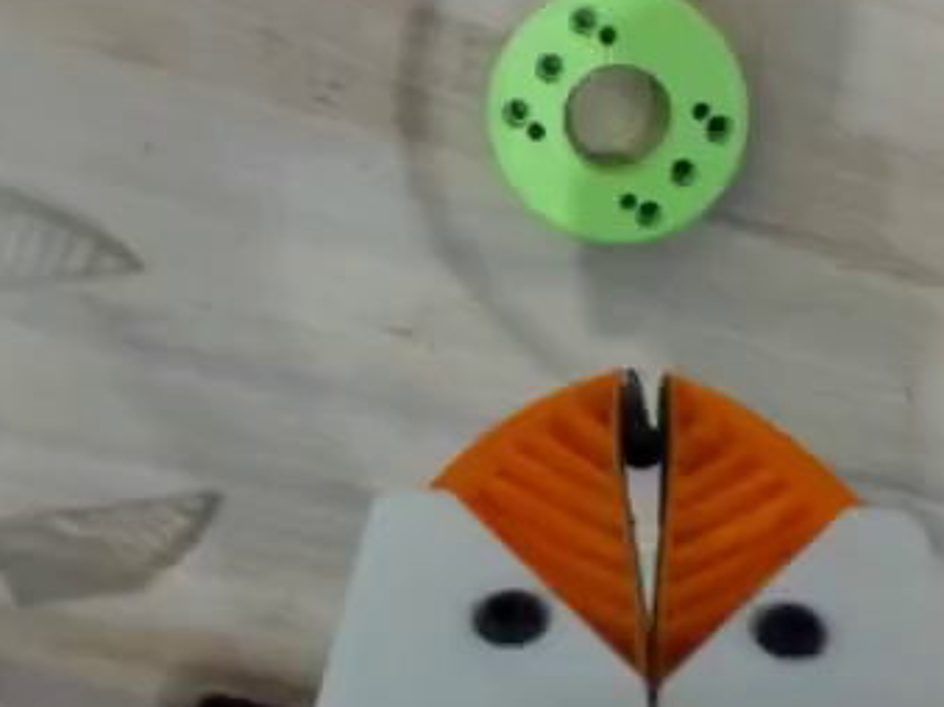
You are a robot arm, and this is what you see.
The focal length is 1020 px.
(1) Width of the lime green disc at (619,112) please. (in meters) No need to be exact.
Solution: Something like 0.09m.
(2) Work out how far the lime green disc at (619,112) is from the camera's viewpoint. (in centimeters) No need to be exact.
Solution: The depth is 36cm.
